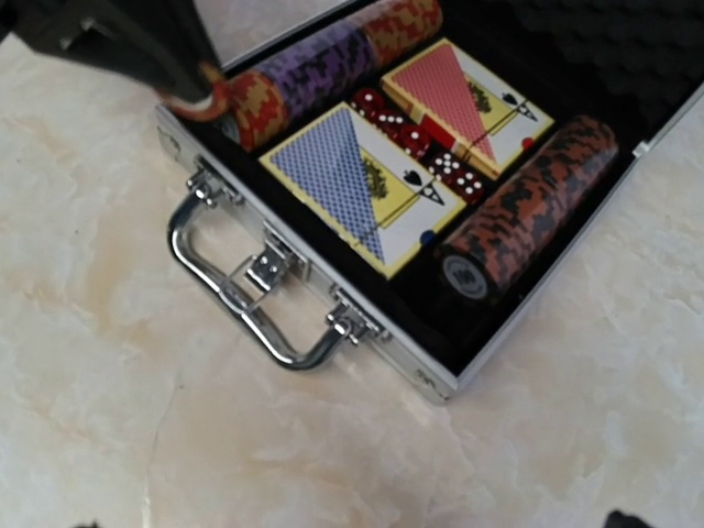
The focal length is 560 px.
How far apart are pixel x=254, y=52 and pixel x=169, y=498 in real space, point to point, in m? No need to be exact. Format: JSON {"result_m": 0.24}
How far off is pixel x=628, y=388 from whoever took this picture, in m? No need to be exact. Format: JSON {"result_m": 0.28}
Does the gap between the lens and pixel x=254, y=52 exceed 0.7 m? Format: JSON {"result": false}
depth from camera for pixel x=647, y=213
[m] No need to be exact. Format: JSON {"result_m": 0.34}
